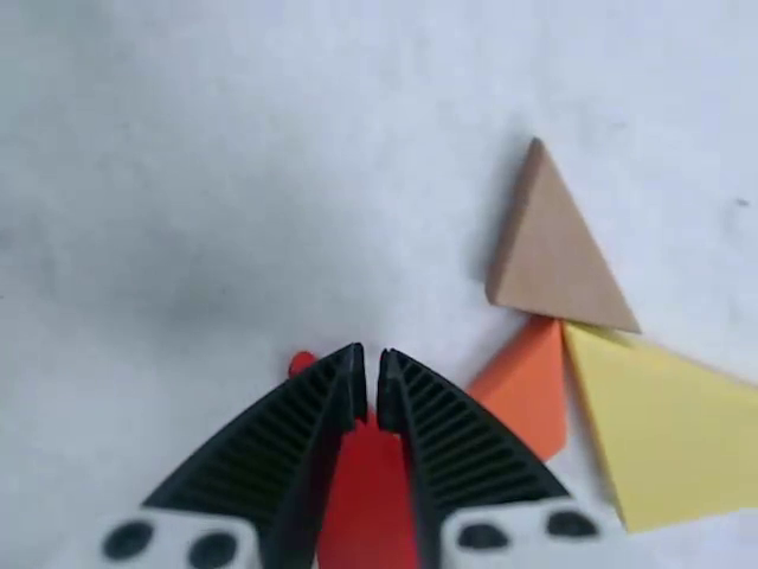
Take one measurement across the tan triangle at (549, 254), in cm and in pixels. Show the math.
Physical size ≈ 2.4 cm
Endpoints: (485, 289), (590, 233)
Apparent size = sqrt((590 - 485)^2 + (289 - 233)^2) = 119 px
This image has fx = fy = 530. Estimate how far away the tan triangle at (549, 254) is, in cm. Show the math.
Depth = focal length * physical size / apparent size = 530 * 2.4 / 119 = 10.7 cm
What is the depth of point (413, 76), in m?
0.10
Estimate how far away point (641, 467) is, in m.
0.13
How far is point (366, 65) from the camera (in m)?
0.10
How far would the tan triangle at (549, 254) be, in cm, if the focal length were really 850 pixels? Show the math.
Depth = focal length * physical size / apparent size = 850 * 2.4 / 119 = 17.1 cm
